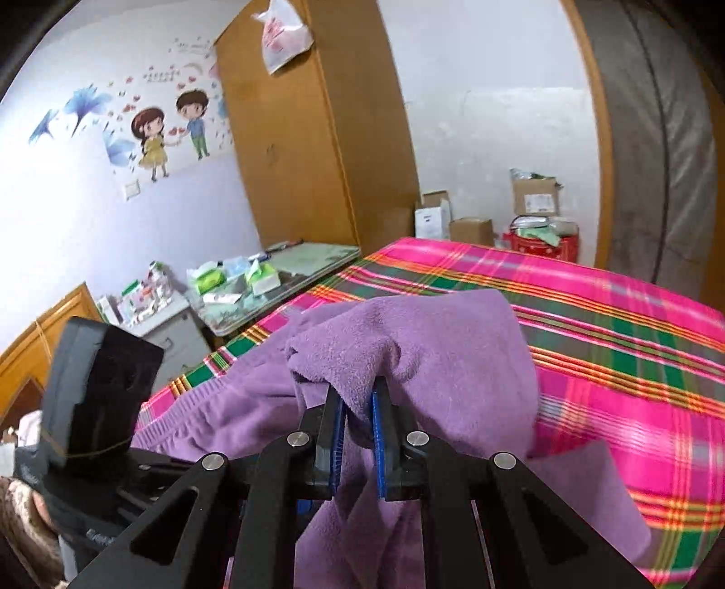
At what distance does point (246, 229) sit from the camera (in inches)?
61.78

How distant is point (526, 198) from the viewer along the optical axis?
0.949 m

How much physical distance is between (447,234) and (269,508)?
1.405 metres

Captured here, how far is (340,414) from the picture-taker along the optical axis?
96 millimetres

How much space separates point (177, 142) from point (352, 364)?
1691mm

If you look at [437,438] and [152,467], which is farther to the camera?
[152,467]

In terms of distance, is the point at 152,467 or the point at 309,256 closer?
the point at 152,467

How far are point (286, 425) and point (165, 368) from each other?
103.8 cm

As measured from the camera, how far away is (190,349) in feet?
3.280

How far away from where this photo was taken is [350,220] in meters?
1.091

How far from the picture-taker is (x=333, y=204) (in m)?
1.090

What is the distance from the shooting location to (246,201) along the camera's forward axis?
59.73 inches

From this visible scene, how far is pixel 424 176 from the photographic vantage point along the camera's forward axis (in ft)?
4.426

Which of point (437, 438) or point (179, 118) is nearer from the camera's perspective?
point (437, 438)

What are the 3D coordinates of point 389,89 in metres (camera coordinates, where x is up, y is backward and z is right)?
(1.086, -1.046, 0.136)

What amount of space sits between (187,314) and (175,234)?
613mm

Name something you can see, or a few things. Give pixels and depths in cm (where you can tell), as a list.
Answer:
- red basket (544, 244): 86.7 cm
- bedspread (612, 340)
- garment (453, 363)
- wooden wardrobe (308, 135): 96.6 cm

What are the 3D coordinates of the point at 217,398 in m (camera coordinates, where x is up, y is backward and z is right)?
(-0.089, -0.250, -0.148)
